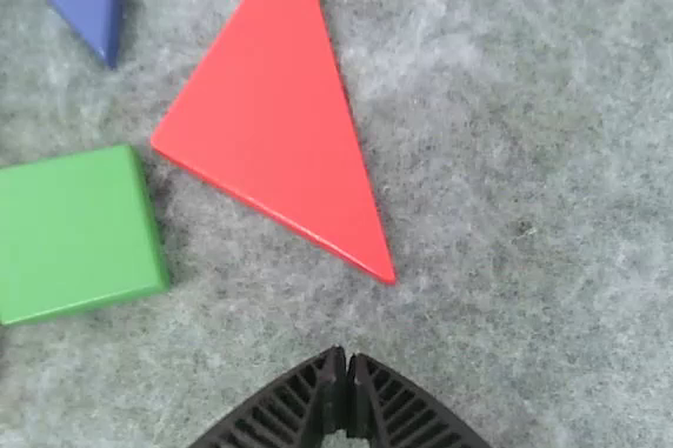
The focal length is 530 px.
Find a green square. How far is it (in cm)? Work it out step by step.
Pixel: (74, 229)
Edges: (57, 158), (86, 308)
Size in the image = √((86 − 57)² + (308 − 158)²) = 153 px
Real size ≈ 3.5 cm
Depth = focal length × real size / size in the image = 530 × 3.5 / 153 = 12.1 cm
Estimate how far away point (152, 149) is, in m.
0.134
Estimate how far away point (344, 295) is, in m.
0.135
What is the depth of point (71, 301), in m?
0.116
